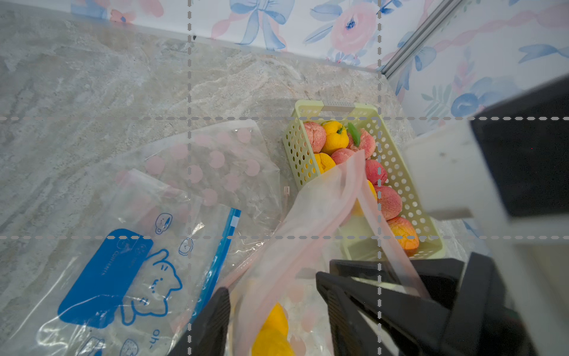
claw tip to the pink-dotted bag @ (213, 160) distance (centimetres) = 26.6
